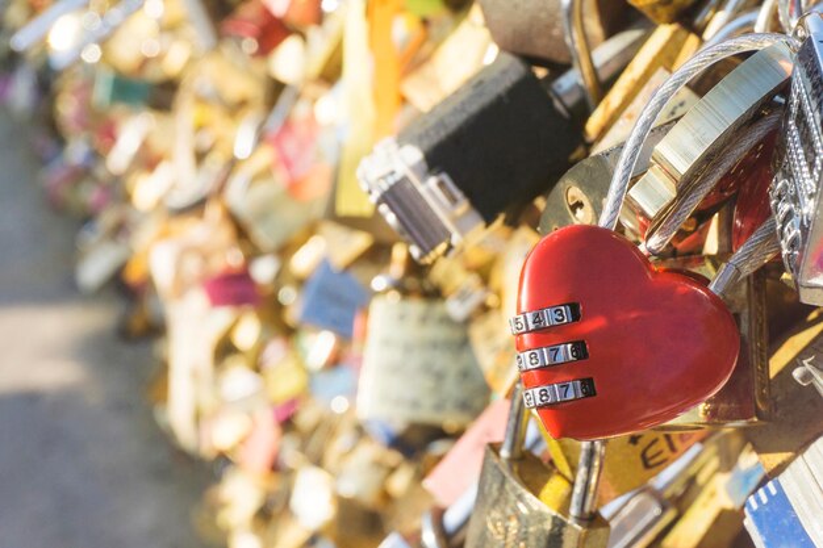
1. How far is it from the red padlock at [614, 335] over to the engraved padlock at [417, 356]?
I'd say 188 millimetres.
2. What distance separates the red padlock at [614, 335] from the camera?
About 237 millimetres.
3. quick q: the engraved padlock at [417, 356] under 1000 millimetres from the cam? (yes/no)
Yes.
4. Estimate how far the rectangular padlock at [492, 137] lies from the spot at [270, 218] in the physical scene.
approx 232 millimetres
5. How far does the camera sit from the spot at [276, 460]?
Roughly 571 millimetres.
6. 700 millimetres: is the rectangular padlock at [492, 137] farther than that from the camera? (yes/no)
No.
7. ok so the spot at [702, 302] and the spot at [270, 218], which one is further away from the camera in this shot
The spot at [270, 218] is farther.
